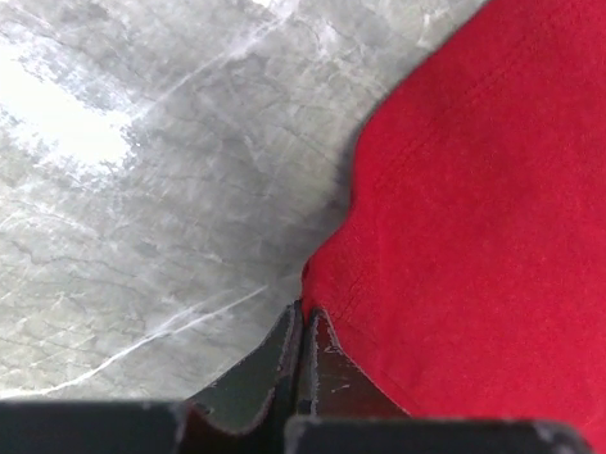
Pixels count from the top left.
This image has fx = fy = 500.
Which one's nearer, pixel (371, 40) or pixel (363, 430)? That's pixel (363, 430).
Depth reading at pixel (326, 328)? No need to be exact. Somewhere near 121 mm.
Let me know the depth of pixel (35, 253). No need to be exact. Maybe 154 mm.
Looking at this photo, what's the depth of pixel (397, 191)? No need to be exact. Somewhere near 169 mm.
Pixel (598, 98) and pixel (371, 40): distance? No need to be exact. Close to 85 mm.
